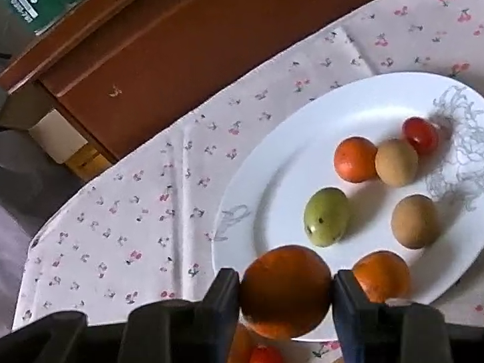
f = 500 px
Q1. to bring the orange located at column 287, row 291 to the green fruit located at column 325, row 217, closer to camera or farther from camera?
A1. farther

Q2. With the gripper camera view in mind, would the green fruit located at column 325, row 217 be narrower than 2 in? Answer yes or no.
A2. yes

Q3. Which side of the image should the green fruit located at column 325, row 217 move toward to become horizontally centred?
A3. left

